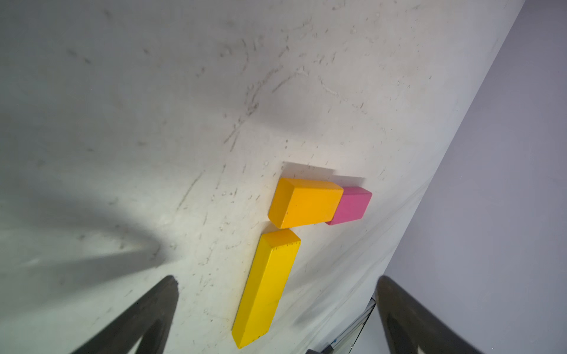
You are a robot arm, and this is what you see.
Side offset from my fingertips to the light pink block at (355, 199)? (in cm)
right: 7.0 cm
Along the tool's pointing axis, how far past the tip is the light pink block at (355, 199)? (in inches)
roughly 3.6 in
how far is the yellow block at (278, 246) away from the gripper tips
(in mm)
roughly 40 mm
